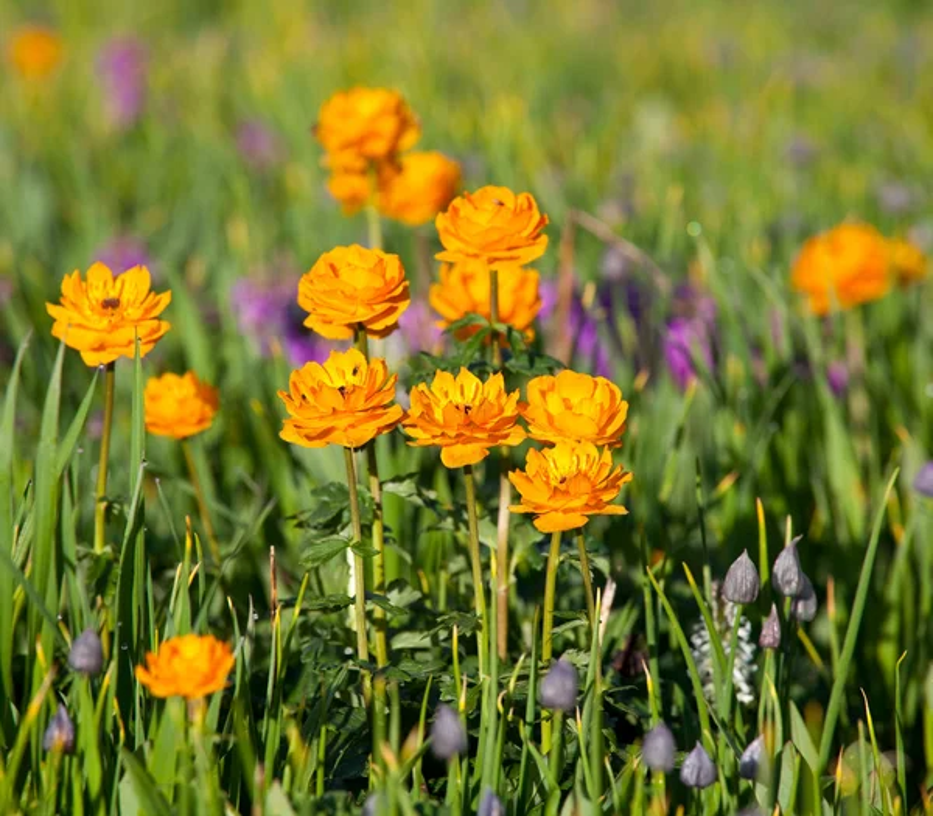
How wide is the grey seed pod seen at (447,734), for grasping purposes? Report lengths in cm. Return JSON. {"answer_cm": 1.2}
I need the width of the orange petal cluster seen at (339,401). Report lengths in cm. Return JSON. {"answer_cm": 4.3}
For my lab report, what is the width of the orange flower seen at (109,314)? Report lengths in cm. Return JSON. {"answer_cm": 4.6}
